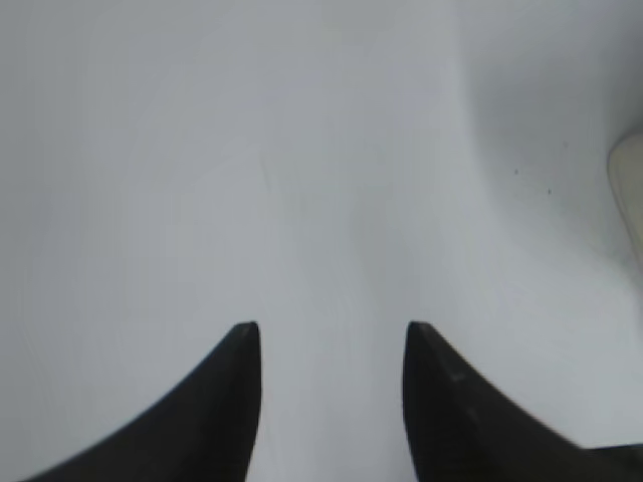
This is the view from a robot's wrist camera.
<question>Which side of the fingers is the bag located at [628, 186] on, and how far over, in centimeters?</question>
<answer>20.0 cm to the right</answer>
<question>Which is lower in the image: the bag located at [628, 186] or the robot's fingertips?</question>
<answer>the robot's fingertips</answer>
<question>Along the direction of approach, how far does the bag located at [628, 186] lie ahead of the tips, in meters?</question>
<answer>0.220 m</answer>
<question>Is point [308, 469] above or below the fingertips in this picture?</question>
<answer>below</answer>
